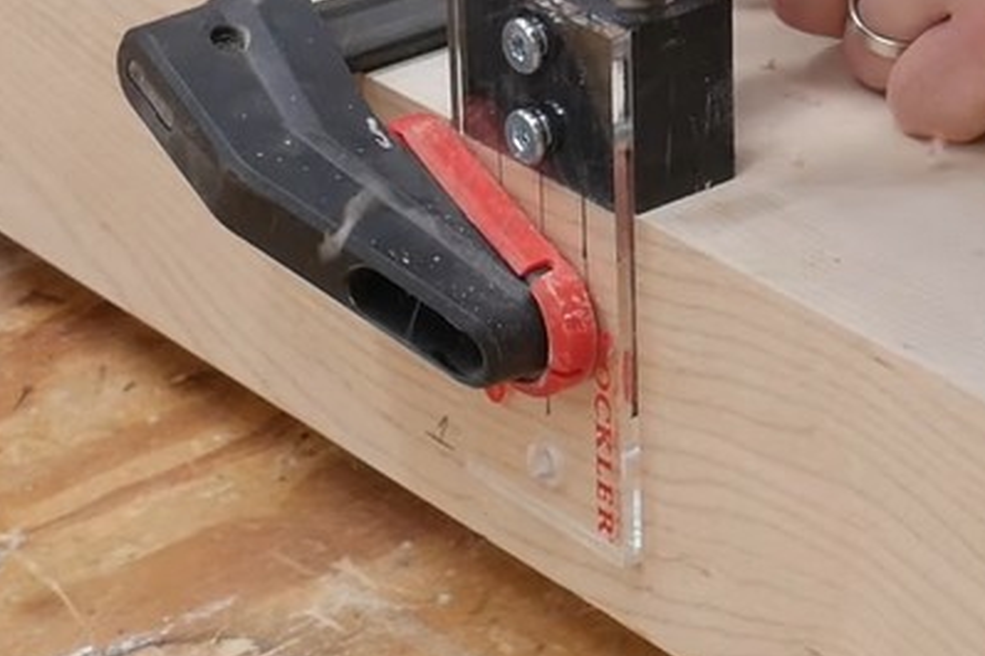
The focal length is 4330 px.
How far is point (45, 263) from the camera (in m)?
0.81
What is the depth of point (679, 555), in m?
0.67
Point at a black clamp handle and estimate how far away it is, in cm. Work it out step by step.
Location: (330, 162)
Edge pixels: (194, 8), (518, 379)
Span in the image = √((518 − 194)² + (379 − 8)²) = 493 px
Real span ≈ 7.8 cm
Distance = focal length × real span ÷ span in the image = 4330 × 7.8 ÷ 493 = 68.5 cm
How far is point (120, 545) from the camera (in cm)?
71.6
